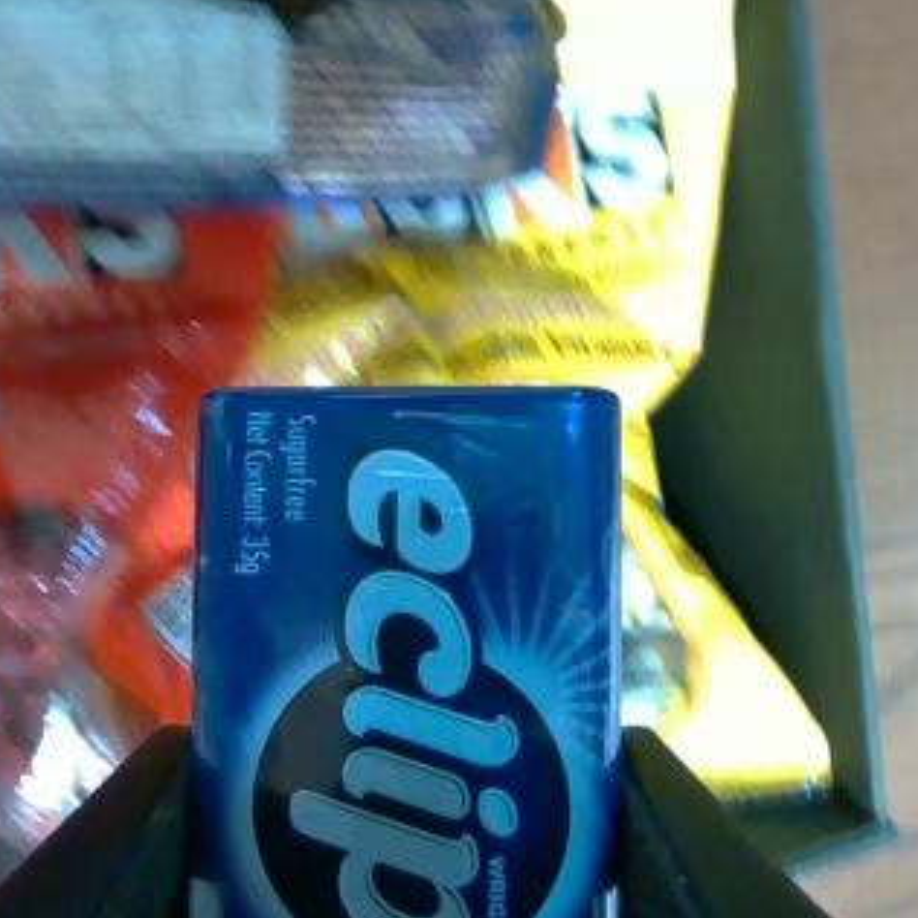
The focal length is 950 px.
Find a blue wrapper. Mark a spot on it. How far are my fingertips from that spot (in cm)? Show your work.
Where the fingertips would meet: at (385, 780), depth ~ 9.5 cm
Blue wrapper: at (408, 506), depth ~ 7.8 cm
Ahead = object depth - fingertip depth = 7.8 - 9.5 = -1.7 cm
Right of the fingertips ~ 0.2 cm
Down from the fingertips ~ -2.9 cm
Total distance = sqrt(ahead**2 + right**2 + down**2) = sqrt((-1.7)**2 + 0.2**2 + (-2.9)**2) = 3.4 cm
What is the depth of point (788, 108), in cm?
15.0
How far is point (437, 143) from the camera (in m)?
0.130
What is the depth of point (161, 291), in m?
0.150
